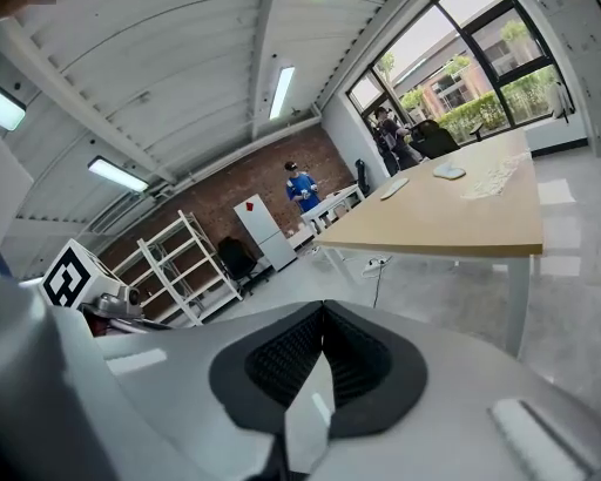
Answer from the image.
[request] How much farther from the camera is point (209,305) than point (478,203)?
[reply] 3.13 m
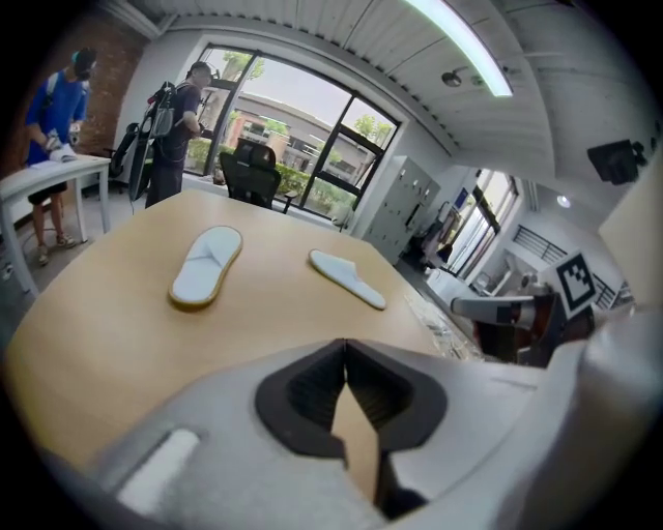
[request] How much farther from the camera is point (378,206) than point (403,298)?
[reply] 1.61 m
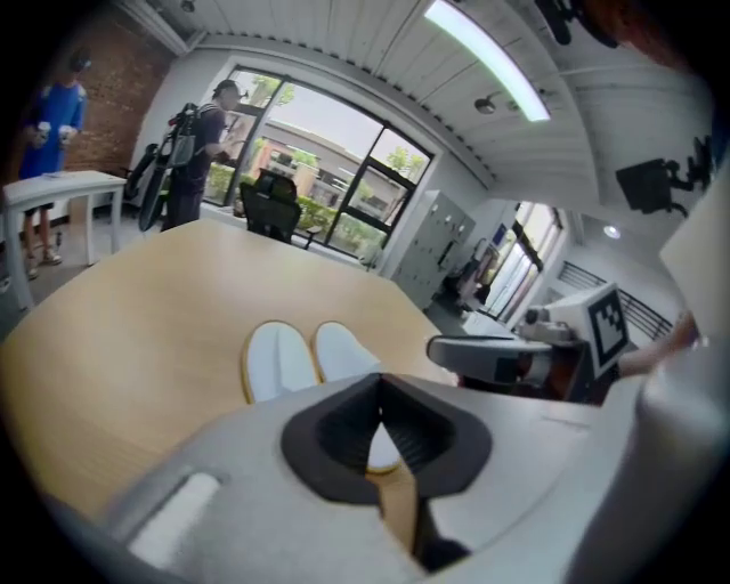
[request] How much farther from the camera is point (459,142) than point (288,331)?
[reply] 1.62 m
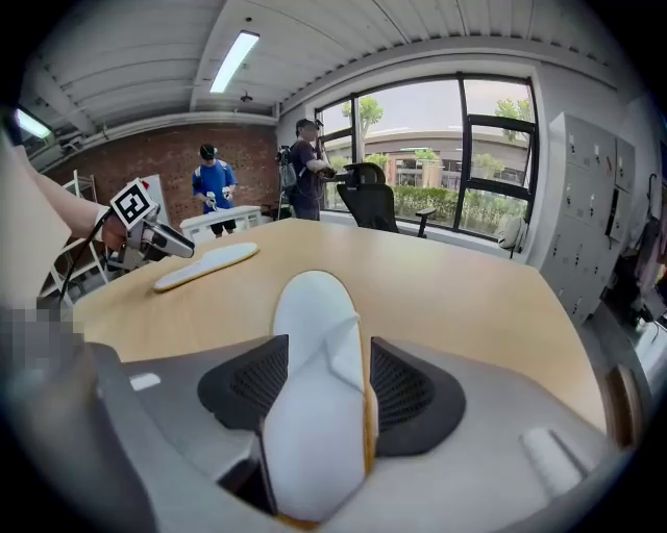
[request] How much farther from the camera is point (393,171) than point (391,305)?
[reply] 1.90 m
